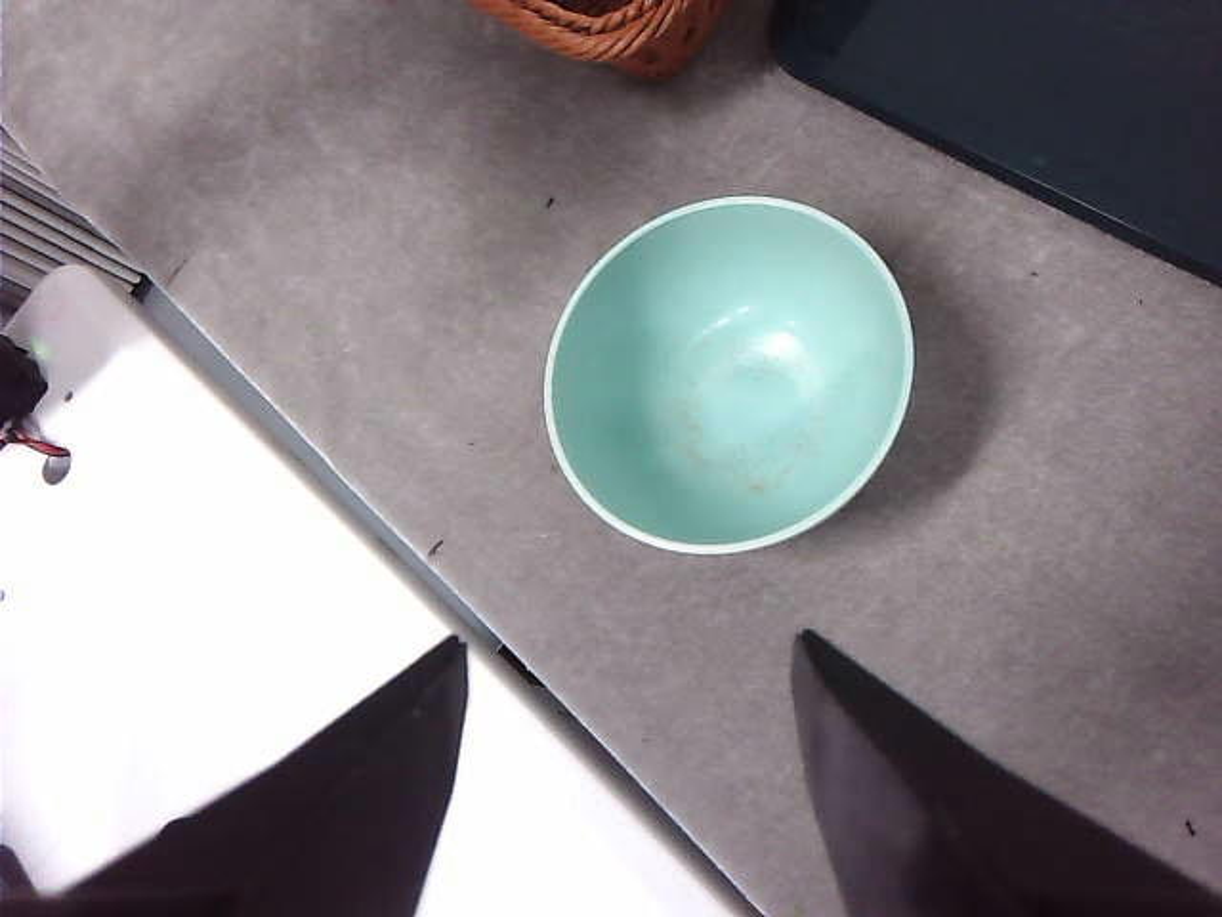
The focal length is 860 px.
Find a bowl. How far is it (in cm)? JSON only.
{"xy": [730, 373], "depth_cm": 33.0}
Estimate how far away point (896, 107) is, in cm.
33.1
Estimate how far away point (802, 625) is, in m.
0.301
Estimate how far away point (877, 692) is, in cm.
10.1
